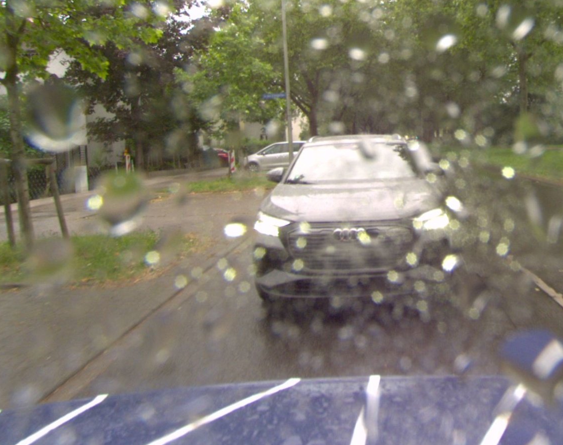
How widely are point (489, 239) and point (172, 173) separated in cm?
2180

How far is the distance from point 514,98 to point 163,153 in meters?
41.3

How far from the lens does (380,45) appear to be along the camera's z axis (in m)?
28.9

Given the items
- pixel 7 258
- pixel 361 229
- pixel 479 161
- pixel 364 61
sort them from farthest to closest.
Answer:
pixel 364 61
pixel 479 161
pixel 7 258
pixel 361 229

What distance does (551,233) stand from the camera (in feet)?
22.5

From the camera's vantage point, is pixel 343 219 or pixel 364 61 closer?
pixel 343 219

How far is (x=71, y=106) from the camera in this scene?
27511mm

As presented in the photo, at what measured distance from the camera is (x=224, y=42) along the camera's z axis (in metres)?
15.9

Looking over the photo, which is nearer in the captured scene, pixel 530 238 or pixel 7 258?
pixel 530 238

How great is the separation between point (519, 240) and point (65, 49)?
7390 mm

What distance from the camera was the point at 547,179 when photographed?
13.4 meters

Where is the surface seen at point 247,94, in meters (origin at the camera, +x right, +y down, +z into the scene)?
(-1.07, -4.48, 16.13)

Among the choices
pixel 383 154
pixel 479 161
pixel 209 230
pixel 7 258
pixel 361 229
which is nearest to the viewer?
pixel 361 229

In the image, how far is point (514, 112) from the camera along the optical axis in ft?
160

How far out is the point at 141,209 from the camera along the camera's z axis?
1399 centimetres

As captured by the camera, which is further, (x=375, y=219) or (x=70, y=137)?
(x=70, y=137)

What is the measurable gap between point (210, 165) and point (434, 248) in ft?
96.1

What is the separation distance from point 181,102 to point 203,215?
56.8 feet

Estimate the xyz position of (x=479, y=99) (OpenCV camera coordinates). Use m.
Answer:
(18.73, -11.30, 39.03)

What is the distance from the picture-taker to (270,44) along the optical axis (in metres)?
30.1

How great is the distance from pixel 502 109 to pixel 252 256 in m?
59.9

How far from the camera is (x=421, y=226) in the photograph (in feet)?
12.5

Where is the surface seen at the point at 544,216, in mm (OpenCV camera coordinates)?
(5213, -39, 8238)
